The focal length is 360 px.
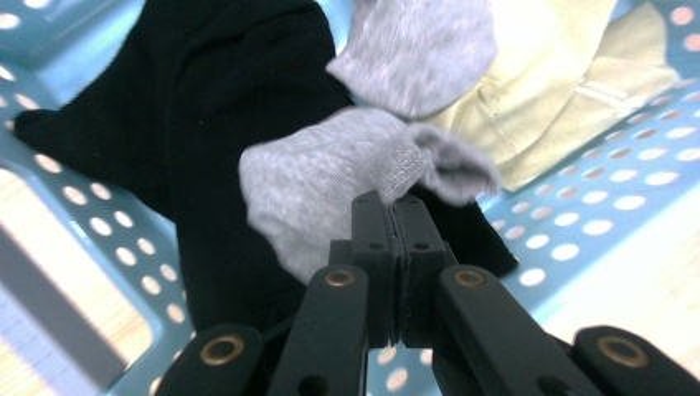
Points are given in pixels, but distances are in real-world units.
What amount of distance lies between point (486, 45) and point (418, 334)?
0.142m

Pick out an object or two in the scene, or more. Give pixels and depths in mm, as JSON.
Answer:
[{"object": "grey sock", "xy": [331, 187], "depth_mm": 132}, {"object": "black garment", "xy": [198, 124], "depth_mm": 158}, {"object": "pale yellow cloth", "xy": [560, 91], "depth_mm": 171}]

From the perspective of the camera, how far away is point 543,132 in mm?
175

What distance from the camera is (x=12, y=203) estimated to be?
0.170 meters

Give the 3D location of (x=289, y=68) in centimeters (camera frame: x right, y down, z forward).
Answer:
(-2.7, -5.7, 15.7)

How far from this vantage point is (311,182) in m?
0.135

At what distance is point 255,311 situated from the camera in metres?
0.161

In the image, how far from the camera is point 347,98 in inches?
6.78

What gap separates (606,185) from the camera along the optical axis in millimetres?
146

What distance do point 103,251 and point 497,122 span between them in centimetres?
17.8

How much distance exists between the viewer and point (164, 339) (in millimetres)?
131

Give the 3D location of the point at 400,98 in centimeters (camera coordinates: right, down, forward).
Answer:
(2.3, -4.6, 16.3)

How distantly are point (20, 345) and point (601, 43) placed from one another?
0.848 feet

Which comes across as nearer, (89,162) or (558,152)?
(89,162)

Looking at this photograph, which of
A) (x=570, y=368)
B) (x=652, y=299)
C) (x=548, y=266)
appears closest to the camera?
(x=570, y=368)

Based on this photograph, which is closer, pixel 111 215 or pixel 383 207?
pixel 383 207

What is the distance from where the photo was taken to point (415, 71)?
161 mm

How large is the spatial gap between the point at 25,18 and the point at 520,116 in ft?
0.724
